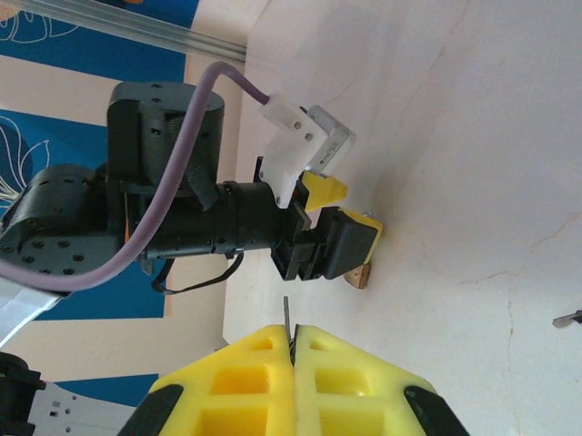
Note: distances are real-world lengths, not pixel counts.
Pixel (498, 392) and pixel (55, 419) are 43 cm apart.
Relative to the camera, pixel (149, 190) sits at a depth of 23 cm.
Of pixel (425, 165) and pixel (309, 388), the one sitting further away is pixel (425, 165).
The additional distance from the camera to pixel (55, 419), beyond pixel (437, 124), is 10 cm.
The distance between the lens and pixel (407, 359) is 29 cm.
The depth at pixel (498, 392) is 22 cm.
